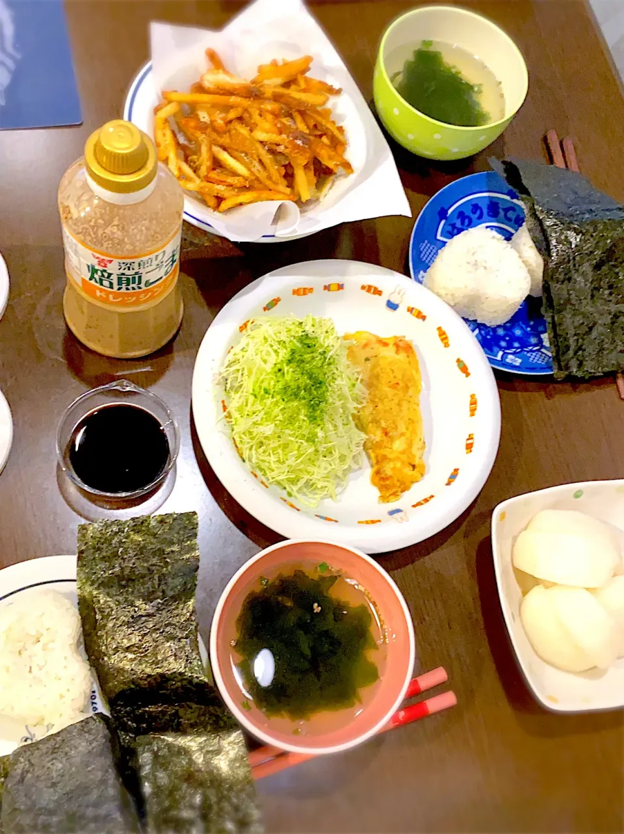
**Question:** Can you tell whether the pink soup bowl at (324, 721) is broader than 9.7 cm?
A) Yes
B) No
**Answer:** A) Yes

**Question:** Can you tell whether the sesame dressing bottle is broader than 4 cm?
A) No
B) Yes
**Answer:** B) Yes

**Question:** How far does the pink soup bowl at (324, 721) sit from the red chopsticks at (401, 716)?
A) 7.4 cm
B) 14.8 cm
C) 10.4 cm
D) 5.2 cm
**Answer:** D) 5.2 cm

**Question:** How long is the blue patterned plate at (505, 221)?
A) 32.1 cm
B) 7.8 cm
C) 15.8 cm
D) 65.2 cm
**Answer:** C) 15.8 cm

**Question:** The blue patterned plate at (505, 221) from the sesame dressing bottle at (122, 244), distance?
A) 32.2 cm
B) 21.8 cm
**Answer:** A) 32.2 cm

